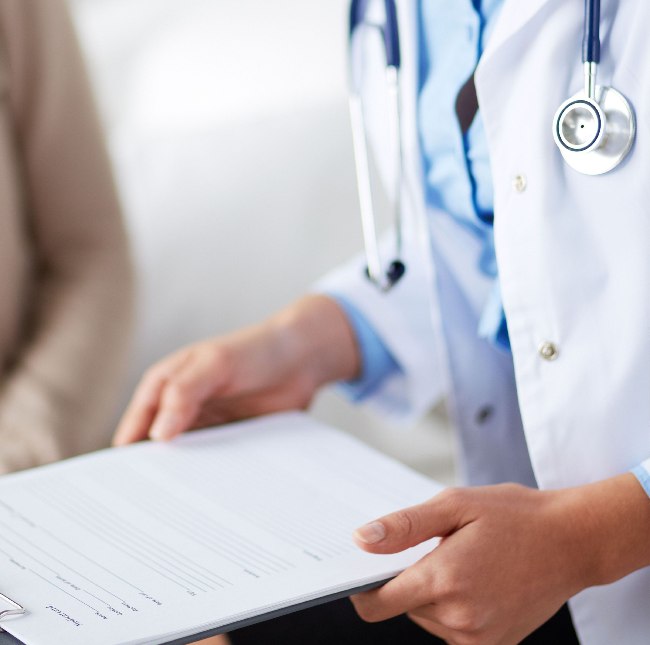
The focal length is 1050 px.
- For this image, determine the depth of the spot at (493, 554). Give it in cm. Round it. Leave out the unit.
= 50
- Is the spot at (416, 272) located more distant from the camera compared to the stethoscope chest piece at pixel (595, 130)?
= Yes.
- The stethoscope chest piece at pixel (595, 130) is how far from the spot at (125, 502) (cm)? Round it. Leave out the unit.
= 31
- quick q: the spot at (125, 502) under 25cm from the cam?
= No.
